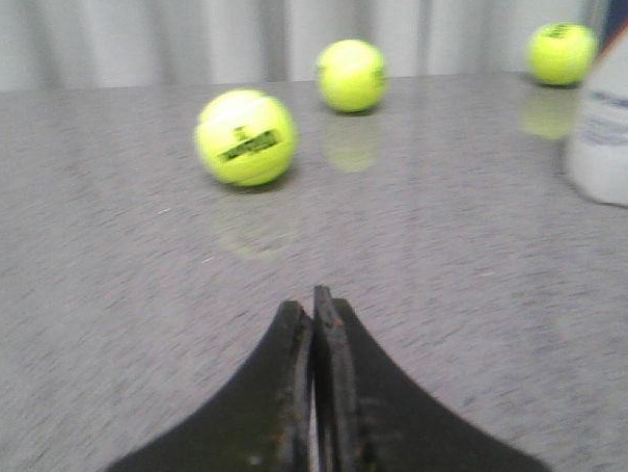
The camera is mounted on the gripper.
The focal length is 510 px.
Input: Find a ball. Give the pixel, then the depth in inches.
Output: (244, 136), 13.3 inches
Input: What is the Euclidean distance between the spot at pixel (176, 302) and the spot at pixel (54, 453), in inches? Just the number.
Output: 3.5
